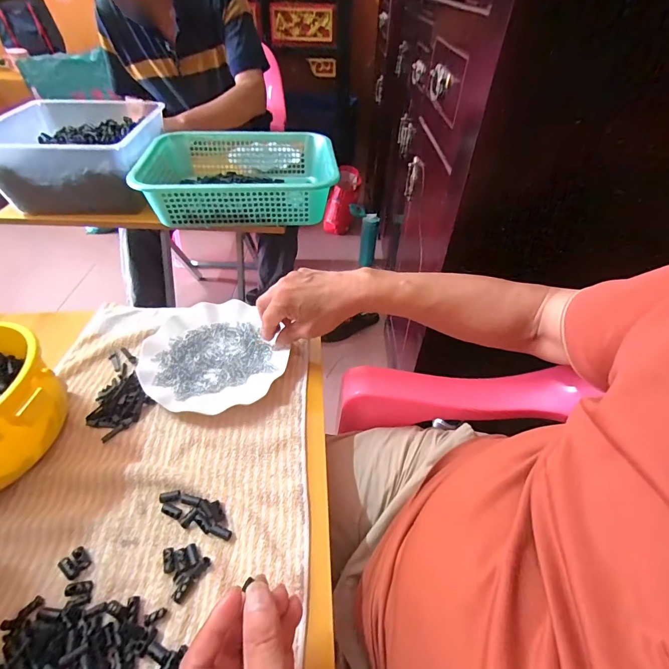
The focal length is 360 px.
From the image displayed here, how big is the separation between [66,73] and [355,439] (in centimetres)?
178.1

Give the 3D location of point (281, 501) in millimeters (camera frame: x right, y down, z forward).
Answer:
(-52, 163, 352)

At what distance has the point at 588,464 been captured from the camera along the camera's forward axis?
22.0cm

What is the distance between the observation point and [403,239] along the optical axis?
149.5cm

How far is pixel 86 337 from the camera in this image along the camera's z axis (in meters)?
0.501

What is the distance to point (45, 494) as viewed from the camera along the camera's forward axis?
353 millimetres

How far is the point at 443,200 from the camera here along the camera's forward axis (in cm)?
127.3

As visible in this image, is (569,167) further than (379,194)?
No

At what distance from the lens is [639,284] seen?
285 mm

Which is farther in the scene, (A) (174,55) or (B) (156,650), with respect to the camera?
(A) (174,55)

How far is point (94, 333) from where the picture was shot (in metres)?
0.508

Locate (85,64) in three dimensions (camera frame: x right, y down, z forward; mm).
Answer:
(-923, -998, 1335)

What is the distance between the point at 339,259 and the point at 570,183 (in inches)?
44.11

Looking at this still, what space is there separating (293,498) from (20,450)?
0.256 meters

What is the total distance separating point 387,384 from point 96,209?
2.330 ft

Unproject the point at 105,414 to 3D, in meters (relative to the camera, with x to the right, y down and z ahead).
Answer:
(-0.262, 0.091, 0.412)

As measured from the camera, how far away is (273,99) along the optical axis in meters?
1.320

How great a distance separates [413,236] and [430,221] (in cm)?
10.2

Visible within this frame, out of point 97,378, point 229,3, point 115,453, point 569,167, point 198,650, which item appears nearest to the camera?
point 198,650

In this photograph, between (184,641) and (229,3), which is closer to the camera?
(184,641)

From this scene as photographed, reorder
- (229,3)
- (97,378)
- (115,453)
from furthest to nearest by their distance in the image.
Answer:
(229,3)
(97,378)
(115,453)

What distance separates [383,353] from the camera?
3.642 ft

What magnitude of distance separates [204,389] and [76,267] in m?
1.438
